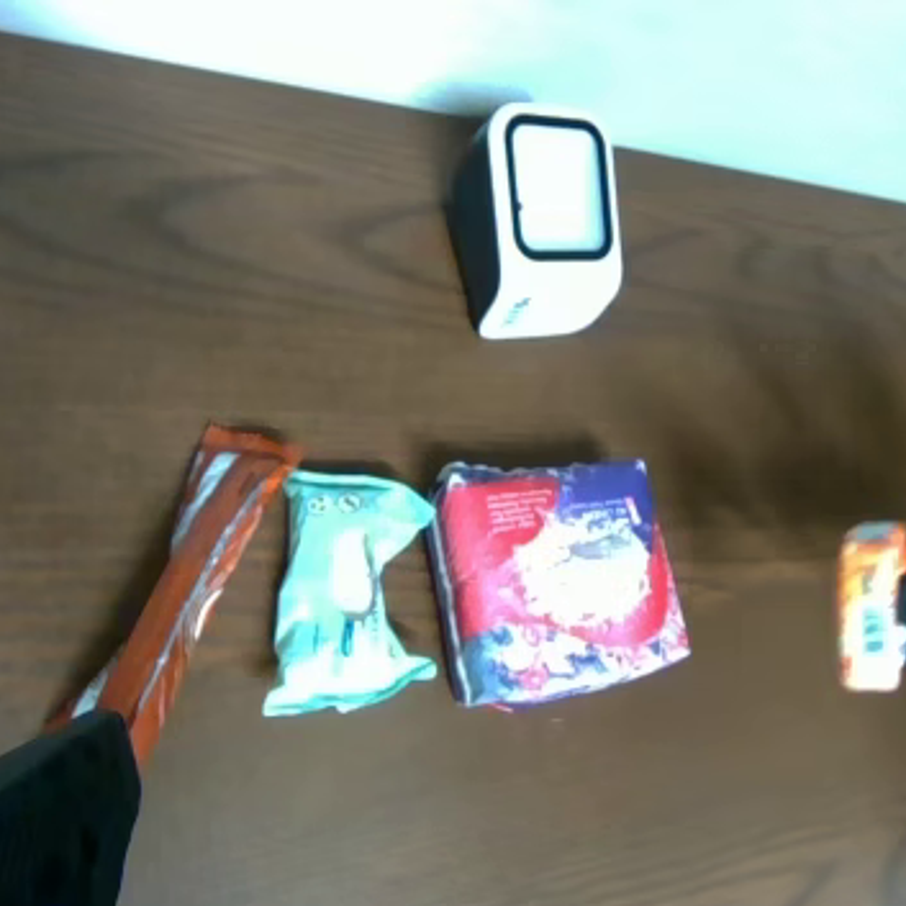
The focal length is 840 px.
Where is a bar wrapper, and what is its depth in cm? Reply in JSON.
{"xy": [560, 606], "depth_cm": 43.2}
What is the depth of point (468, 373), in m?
0.519
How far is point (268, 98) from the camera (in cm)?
50.7
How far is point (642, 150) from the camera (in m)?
0.658
